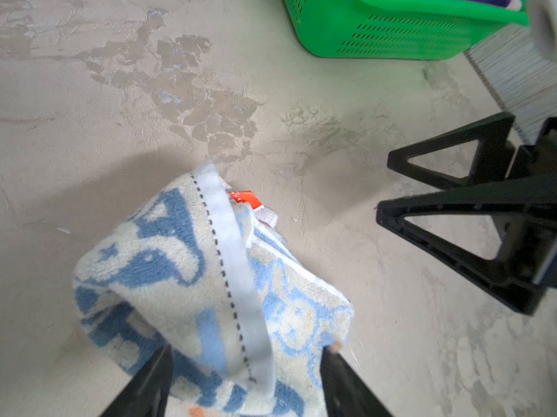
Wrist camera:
1. How far off is the whitish towel at (179, 275) from whoever took this picture?
A. 0.229 m
B. 0.342 m
C. 0.153 m
D. 0.102 m
D
2. I'd like to know the distance between the whitish towel at (179, 275) and the surface at (8, 102).
A. 0.206 m
B. 0.342 m
C. 0.567 m
D. 0.940 m
A
3. Find the depth of the surface at (122, 385).
A. 0.084 m
B. 0.254 m
C. 0.146 m
C
4. distance camera the surface at (38, 152)
A. 0.085 m
B. 0.287 m
C. 0.156 m
C
5. Checking: how far is the surface at (8, 102) from my camera right now?
A. 0.155 m
B. 0.037 m
C. 0.076 m
D. 0.018 m
A
6. From this vantage point, how far off is the surface at (255, 241)?
A. 0.186 m
B. 0.101 m
A
